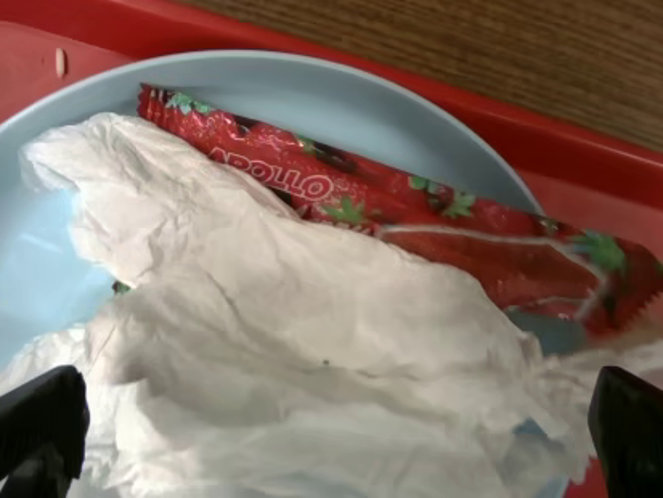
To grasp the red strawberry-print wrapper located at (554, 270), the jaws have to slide right.
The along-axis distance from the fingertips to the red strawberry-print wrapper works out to 4.6 centimeters.
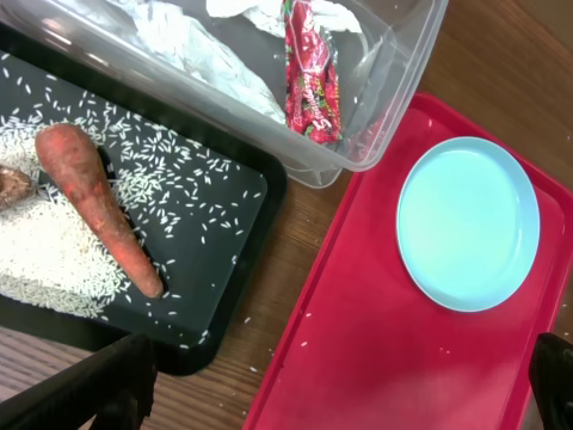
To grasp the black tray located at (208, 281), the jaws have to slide left.
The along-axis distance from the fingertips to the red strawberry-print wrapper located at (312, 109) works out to 29.4 centimeters.
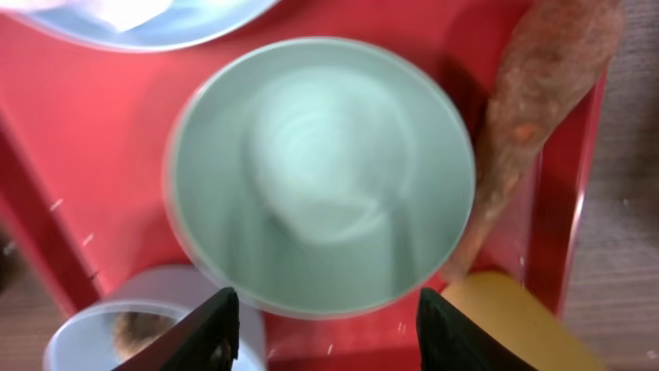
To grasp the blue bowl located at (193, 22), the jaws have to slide left.
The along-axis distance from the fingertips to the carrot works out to 5.9 centimeters.
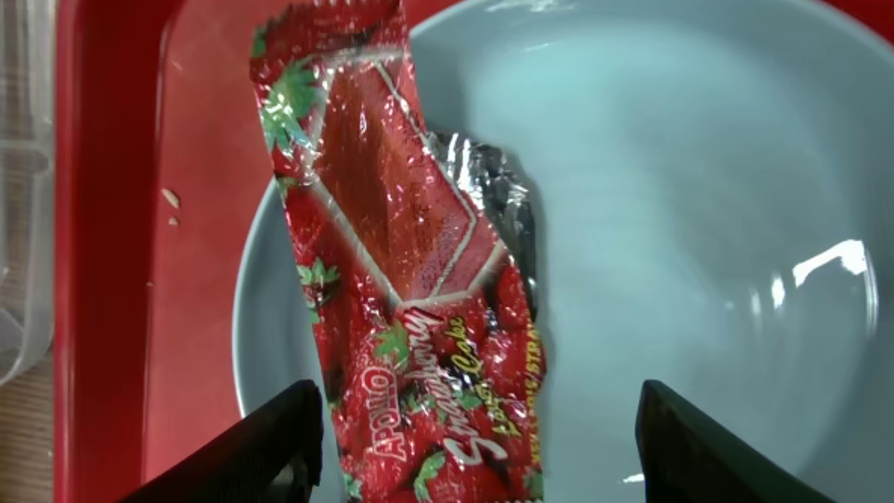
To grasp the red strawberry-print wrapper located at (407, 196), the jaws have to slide left.
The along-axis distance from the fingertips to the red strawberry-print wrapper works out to 3.2 centimeters.
